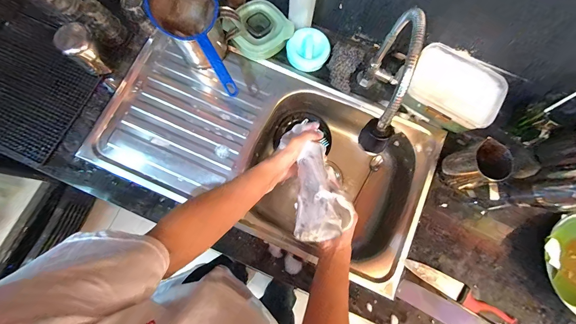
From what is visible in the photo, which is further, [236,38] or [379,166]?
[379,166]

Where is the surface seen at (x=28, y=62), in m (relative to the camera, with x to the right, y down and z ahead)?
(-0.680, -0.260, 0.739)

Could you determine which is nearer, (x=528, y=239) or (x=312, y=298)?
(x=312, y=298)

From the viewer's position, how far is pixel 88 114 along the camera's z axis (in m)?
0.65

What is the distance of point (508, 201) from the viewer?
0.66 meters

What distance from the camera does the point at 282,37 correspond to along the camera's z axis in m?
0.68

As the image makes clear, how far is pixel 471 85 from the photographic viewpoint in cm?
62.9

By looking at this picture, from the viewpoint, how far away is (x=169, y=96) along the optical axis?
0.67 m

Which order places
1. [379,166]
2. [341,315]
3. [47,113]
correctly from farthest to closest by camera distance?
[47,113] > [379,166] > [341,315]

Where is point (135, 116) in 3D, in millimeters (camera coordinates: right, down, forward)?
(-350, -105, 646)

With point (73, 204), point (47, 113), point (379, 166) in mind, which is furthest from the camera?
point (73, 204)

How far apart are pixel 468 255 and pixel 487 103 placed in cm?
33.6

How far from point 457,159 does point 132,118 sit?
73.8cm

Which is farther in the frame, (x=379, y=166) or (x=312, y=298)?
(x=379, y=166)

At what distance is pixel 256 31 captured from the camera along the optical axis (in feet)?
2.20

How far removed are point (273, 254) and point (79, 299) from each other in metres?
0.39

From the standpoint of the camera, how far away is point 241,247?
0.61 m

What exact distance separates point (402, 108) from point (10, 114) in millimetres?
1065

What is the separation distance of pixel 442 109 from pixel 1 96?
1.11 meters

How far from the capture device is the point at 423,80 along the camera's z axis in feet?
2.08

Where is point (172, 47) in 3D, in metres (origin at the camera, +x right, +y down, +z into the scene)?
(-0.291, -0.287, 0.711)

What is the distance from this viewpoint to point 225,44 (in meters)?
0.68

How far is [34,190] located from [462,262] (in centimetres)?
144.2
